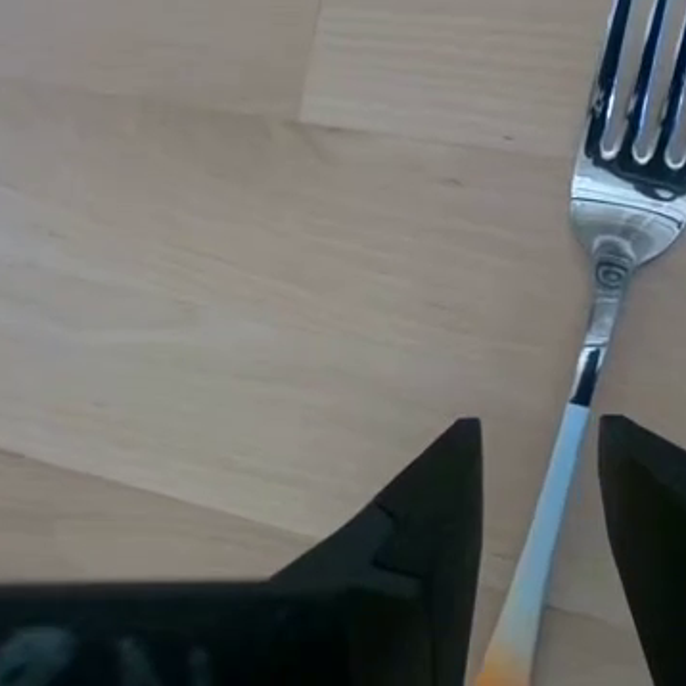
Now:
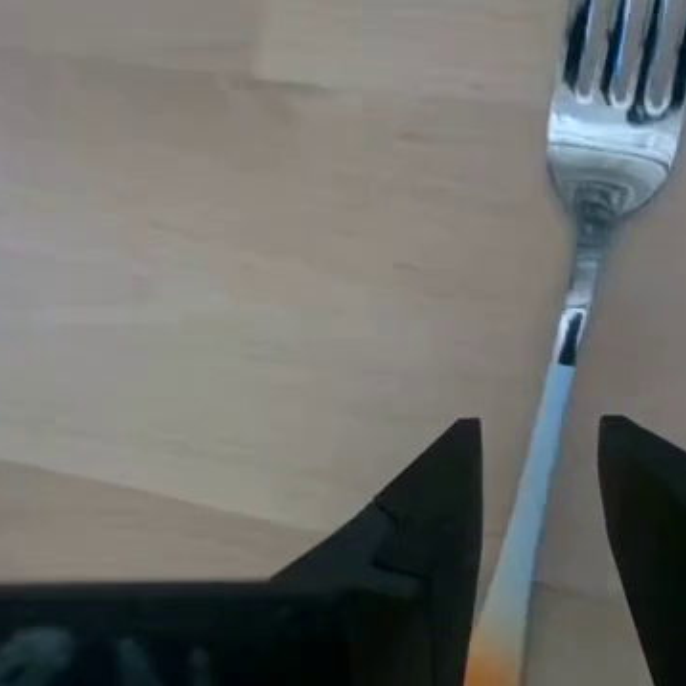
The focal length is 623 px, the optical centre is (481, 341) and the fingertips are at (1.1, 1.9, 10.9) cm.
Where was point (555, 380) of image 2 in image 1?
[571, 419]
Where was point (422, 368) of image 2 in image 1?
[443, 399]
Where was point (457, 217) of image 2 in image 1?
[482, 259]
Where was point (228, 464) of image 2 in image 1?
[257, 478]
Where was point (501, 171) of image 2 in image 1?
[526, 218]
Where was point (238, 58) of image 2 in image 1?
[281, 102]
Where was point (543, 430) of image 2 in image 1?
[558, 469]
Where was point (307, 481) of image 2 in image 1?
[329, 498]
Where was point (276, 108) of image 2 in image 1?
[316, 149]
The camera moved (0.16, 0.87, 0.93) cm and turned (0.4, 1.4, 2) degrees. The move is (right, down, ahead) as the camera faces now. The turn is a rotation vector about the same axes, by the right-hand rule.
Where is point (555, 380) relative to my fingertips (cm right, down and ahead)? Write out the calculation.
Match in image 1: (571, 419)
Lens distortion: small
Without the rotation = (571, 419) rotated by (-0.4, -1.4, -2) degrees = (558, 420)
Disparity in y = 420 - 380 = 40 px
Pixels from centre = 420 - 341 = 79 px
Depth = (focal length * move down - pixels from centre * move ahead) / disparity = (623 * 0.87 - 79 * 0.93) / 40 = (542.01 - 73.47) / 40 = 468.54 / 40 = 11.7 cm
Right of the camera = (x - centre x) * depth / focal length = (555 - 481) * 11.7 / 623 = 1.4 cm
Down from the camera = (y - centre y) * depth / focal length = (380 - 341) * 11.7 / 623 = 0.7 cm
From the fingertips = (right, down, depth) - fingertips = (1.4, 0.7, 11.7) - (1.1, 1.9, 10.9) = (0.3, -1.2, 0.8) cm
Between the fingers? maybe
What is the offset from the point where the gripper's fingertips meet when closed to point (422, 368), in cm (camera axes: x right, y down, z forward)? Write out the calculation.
Match in image 1: (443, 399)
Lens distortion: small
Without the rotation = (443, 399) rotated by (-0.4, -1.4, -2) degrees = (430, 405)
Disparity in y = 405 - 368 = 37 px
Pixels from centre = 405 - 341 = 64 px
Depth = (focal length * move down - pixels from centre * move ahead) / disparity = (623 * 0.87 - 64 * 0.93) / 37 = (542.01 - 59.52) / 37 = 482.49 / 37 = 13.0 cm
Right of the camera = (x - centre x) * depth / focal length = (422 - 481) * 13.0 / 623 = -1.2 cm
Down from the camera = (y - centre y) * depth / focal length = (368 - 341) * 13.0 / 623 = 0.6 cm
From the fingertips = (right, down, depth) - fingertips = (-1.2, 0.6, 13.0) - (1.1, 1.9, 10.9) = (-2.3, -1.3, 2.1) cm
Between the fingers? no
